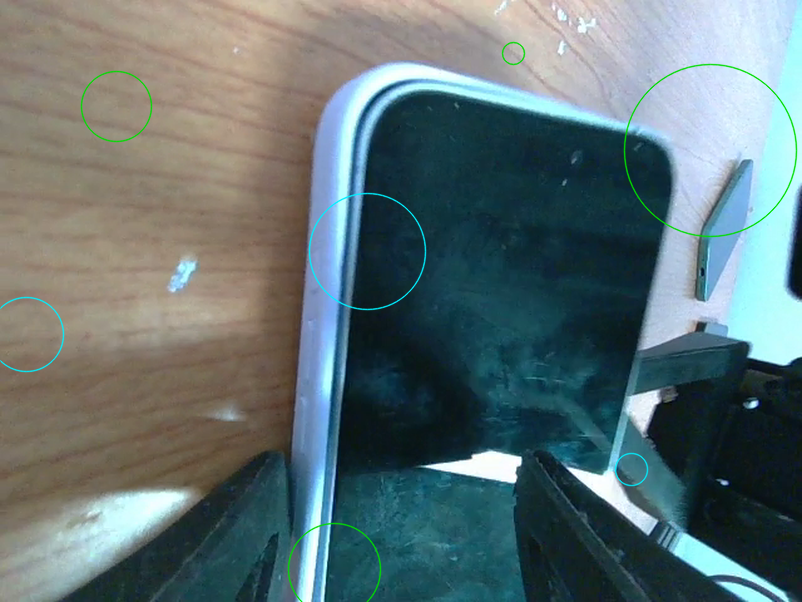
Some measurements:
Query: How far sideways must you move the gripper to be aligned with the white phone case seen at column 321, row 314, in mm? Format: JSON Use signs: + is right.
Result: {"right_mm": -15}
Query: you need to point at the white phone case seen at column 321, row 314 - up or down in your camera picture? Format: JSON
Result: {"result": "up"}
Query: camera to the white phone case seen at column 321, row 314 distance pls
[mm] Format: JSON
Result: {"result_mm": 87}
